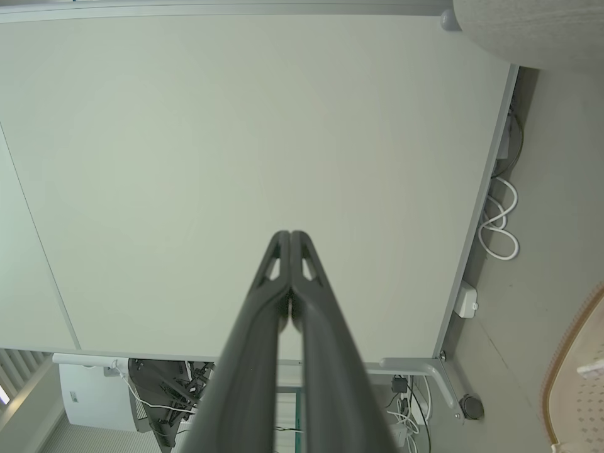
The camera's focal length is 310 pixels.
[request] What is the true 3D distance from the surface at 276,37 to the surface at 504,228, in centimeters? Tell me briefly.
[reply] About 70.6 centimeters.
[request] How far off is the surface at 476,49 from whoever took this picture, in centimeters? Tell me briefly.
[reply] 62.4 centimeters.
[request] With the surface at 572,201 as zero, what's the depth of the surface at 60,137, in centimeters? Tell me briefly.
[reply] Around 11.4 centimeters deeper.
